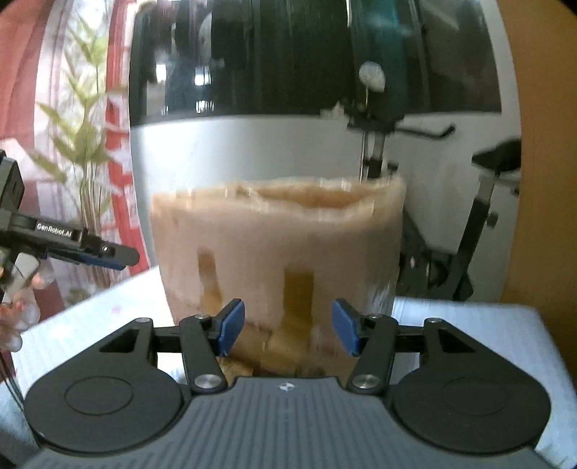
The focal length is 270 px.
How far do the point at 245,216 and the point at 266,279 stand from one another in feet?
0.20

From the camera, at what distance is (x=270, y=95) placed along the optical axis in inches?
55.18

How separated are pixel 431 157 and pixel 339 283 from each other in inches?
48.91

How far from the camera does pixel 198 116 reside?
1.22 m

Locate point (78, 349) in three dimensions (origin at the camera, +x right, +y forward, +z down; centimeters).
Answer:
(-36.6, 33.7, 19.1)

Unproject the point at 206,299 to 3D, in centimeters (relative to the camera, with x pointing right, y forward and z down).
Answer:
(-9.5, 30.2, 7.0)

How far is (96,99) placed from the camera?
2.008 ft

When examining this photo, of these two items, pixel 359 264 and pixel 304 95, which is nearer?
pixel 359 264

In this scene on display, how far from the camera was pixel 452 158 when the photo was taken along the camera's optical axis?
1.04 metres

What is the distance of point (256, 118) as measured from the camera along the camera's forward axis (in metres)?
1.30

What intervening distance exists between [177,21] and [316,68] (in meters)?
0.93

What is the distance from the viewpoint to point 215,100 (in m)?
1.29

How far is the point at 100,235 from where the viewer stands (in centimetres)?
70.7

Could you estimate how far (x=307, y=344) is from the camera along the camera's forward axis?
240 millimetres

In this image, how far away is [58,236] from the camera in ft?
0.55

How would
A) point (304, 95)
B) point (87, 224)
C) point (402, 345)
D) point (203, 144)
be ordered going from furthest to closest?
point (304, 95), point (203, 144), point (87, 224), point (402, 345)

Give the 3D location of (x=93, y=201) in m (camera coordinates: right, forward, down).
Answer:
(-0.602, 0.675, -0.119)

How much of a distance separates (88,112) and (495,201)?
1492mm

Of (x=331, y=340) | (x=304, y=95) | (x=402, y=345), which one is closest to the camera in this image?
(x=402, y=345)

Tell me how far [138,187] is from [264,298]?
1.14 metres

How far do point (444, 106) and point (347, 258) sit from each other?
4.485 ft

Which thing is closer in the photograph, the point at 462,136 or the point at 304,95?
the point at 462,136
